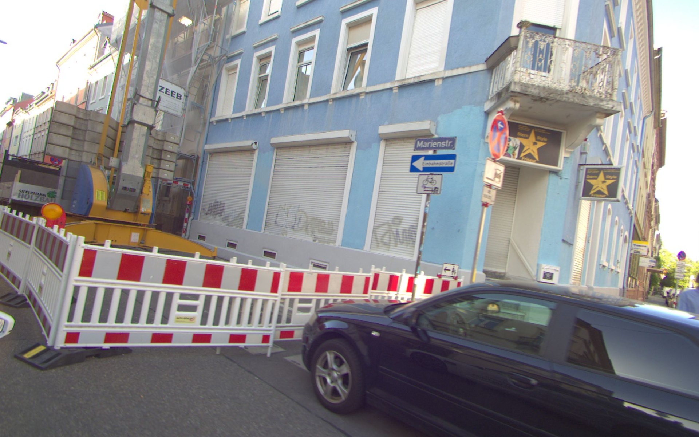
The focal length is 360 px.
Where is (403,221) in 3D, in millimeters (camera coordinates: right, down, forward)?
(1172, -151, 7946)

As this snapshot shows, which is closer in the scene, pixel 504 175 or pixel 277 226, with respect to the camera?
pixel 504 175

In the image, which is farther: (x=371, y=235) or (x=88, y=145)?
(x=88, y=145)

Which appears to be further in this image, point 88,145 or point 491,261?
point 88,145

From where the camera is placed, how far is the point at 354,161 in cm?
918

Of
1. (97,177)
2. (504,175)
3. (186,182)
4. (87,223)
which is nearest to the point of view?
(504,175)

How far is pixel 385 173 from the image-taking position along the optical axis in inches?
332

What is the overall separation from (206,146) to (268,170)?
4065mm

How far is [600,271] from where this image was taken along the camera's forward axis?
11818mm

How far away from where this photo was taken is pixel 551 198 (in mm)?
7133

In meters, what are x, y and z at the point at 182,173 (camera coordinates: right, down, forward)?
(-7.37, -2.30, 15.71)

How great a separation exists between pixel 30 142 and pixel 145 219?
5123 centimetres

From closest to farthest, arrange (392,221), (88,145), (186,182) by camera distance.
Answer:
(392,221) → (88,145) → (186,182)

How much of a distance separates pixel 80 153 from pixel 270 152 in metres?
5.25

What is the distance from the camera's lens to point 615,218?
13.5m

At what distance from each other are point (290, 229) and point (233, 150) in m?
4.56

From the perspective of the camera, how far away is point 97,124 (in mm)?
10223

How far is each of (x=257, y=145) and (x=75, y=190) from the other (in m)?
5.18

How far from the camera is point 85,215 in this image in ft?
29.7

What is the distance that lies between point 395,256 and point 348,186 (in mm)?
2286

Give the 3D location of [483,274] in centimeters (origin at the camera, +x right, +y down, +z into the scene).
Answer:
(255, 85, 694)

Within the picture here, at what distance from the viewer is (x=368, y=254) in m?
8.44

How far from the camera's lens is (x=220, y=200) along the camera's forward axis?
13.2m
